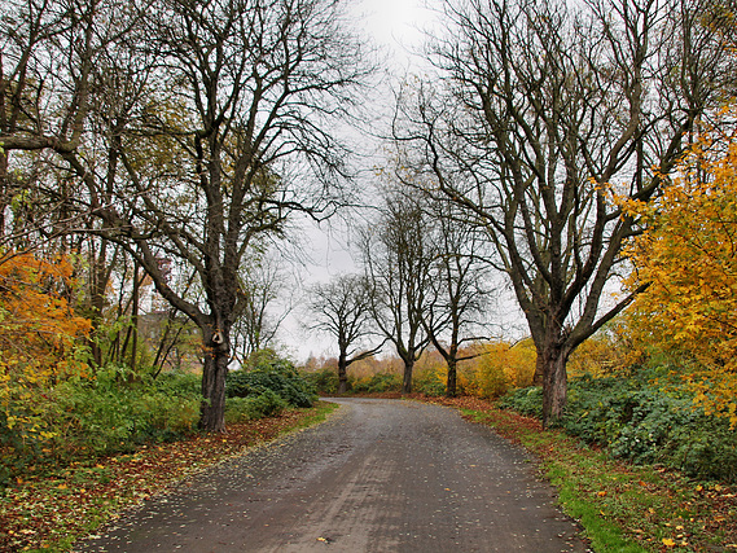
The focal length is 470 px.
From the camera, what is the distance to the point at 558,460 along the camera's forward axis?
26.6 feet

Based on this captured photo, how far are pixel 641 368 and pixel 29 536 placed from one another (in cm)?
1324

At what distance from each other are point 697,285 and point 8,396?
7.06 metres

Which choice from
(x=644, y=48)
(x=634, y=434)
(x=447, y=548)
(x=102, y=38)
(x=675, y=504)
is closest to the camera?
(x=447, y=548)

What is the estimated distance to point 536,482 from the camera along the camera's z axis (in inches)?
270

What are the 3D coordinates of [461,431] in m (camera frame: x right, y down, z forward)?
(2.44, 4.07, 12.35)

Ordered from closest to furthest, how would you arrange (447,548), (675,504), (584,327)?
1. (447,548)
2. (675,504)
3. (584,327)

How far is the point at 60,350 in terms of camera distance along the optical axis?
6665mm

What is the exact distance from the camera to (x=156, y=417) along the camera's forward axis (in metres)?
9.29

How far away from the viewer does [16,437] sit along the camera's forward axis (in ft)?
19.7

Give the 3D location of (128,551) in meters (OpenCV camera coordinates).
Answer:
(-2.16, 2.47, 4.23)

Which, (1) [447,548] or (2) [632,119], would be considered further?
(2) [632,119]

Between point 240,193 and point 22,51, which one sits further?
point 240,193

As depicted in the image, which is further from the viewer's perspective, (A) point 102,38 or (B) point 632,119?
(B) point 632,119

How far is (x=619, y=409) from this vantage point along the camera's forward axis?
898cm

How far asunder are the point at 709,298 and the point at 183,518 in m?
5.91

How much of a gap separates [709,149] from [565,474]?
4.86 m

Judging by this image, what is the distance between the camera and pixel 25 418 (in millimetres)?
5149

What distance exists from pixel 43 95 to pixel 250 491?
7755 millimetres

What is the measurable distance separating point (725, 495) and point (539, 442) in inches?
196

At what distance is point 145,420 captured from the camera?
8.98 m

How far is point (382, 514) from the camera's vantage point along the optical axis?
535 centimetres

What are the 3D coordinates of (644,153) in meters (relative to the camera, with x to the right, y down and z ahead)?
(6.51, -2.90, 11.17)
